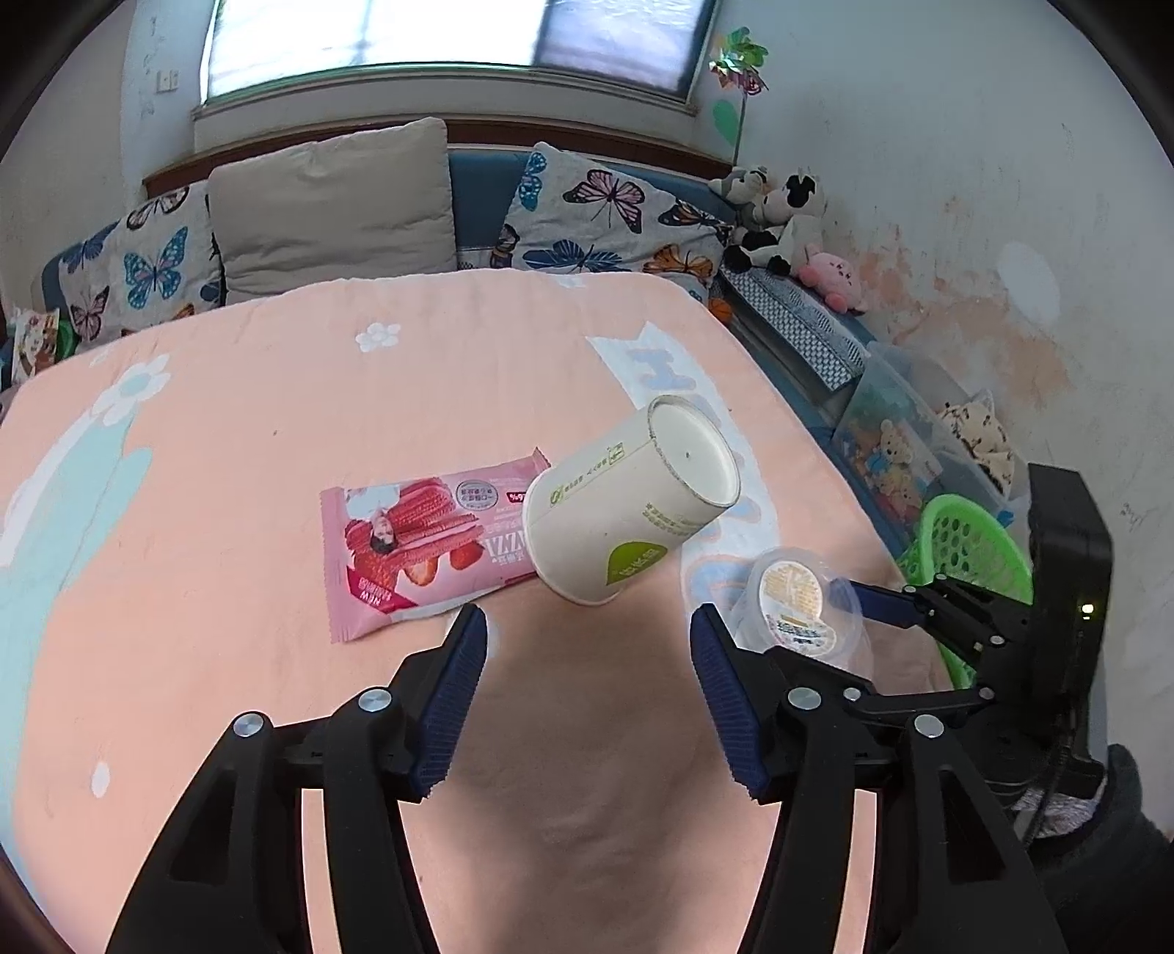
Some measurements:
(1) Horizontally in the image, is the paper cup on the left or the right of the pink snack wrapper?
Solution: right
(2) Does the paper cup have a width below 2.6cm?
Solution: No
